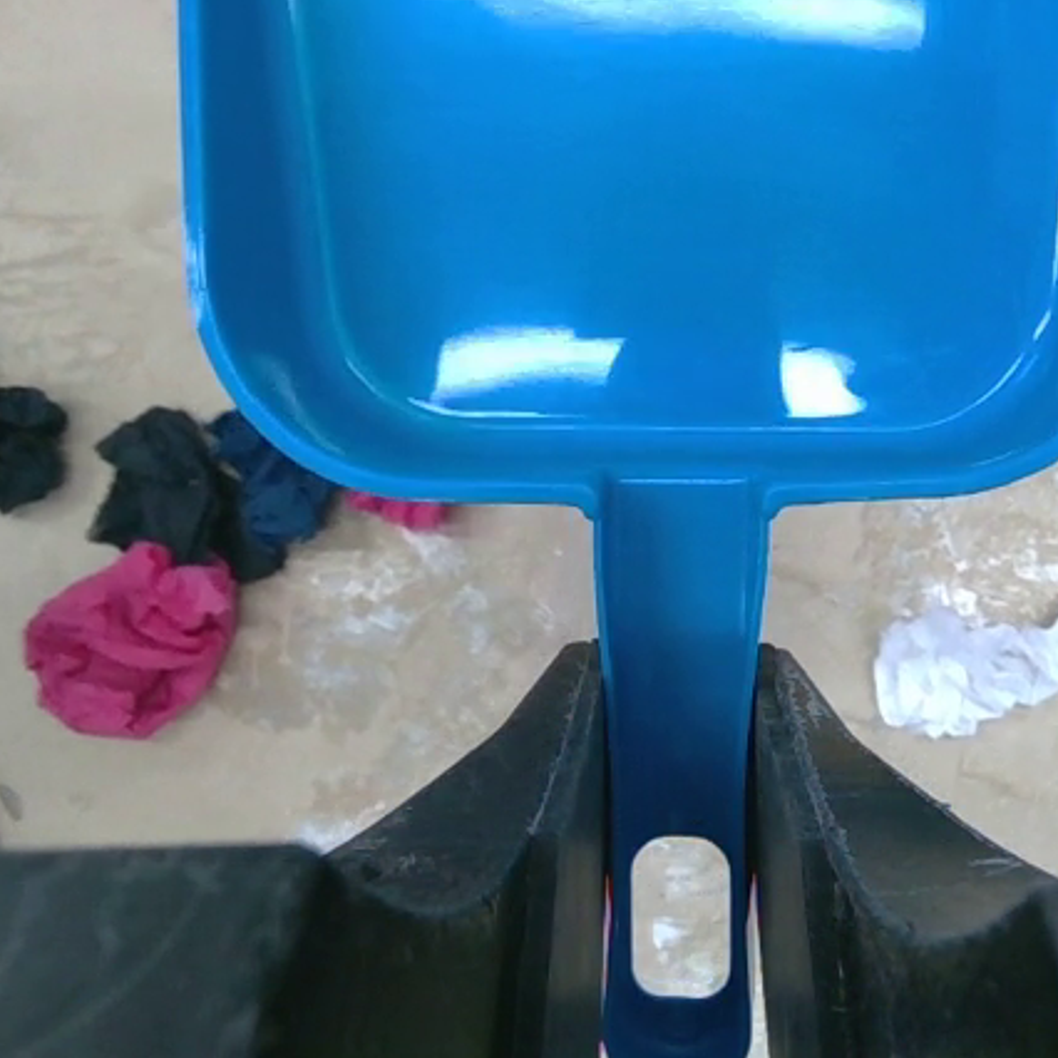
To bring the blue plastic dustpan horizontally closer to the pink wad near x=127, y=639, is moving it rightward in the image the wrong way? yes
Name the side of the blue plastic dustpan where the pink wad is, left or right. left
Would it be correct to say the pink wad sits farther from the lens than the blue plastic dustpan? yes
